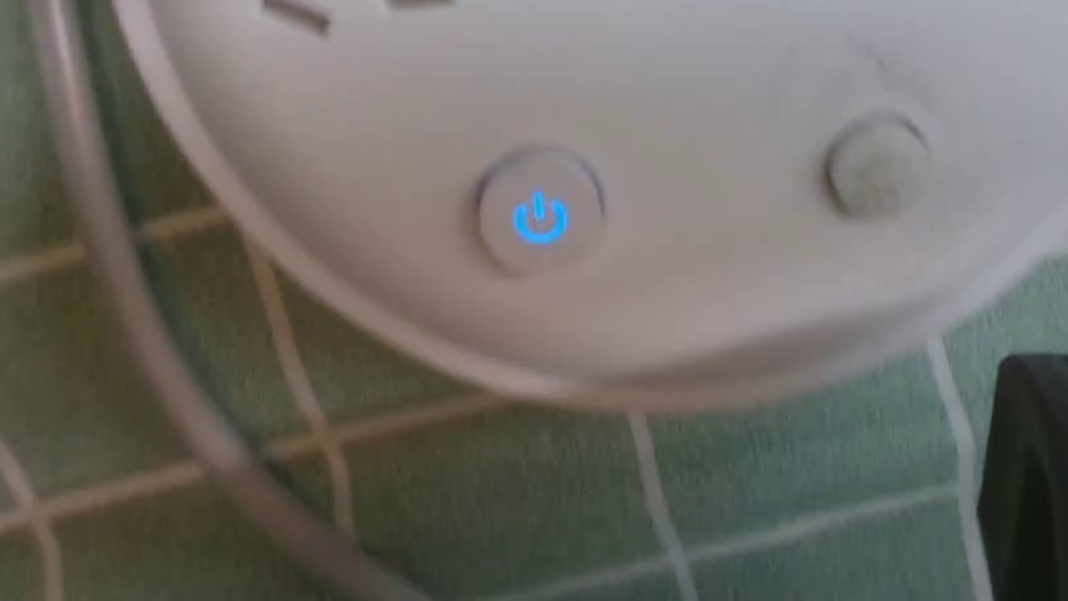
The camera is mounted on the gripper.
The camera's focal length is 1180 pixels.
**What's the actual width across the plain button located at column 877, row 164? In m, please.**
Somewhere near 0.013 meters.

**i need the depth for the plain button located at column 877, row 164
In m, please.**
Roughly 0.146 meters.

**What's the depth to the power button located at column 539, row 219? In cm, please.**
Depth: 14.3 centimeters.

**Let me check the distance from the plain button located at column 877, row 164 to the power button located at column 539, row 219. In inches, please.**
That's roughly 1.7 inches.

